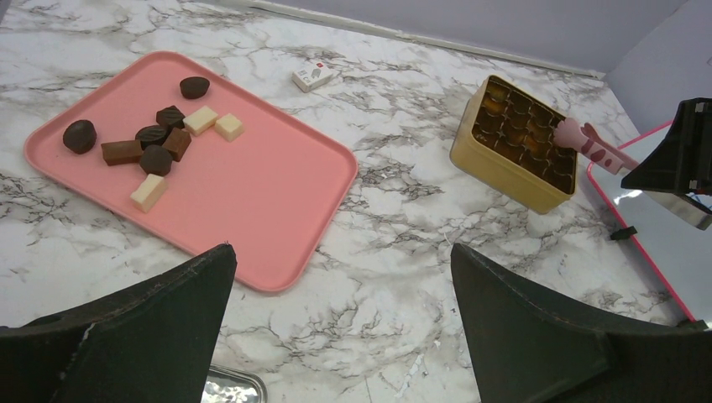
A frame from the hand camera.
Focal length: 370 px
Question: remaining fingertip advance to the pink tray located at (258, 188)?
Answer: 20.9 centimeters

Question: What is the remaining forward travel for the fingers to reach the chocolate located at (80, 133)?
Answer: 21.5 centimeters

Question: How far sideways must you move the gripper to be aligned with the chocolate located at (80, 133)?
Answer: 27.7 centimeters to the left

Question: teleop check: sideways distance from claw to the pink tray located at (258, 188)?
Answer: 11.0 centimeters to the left

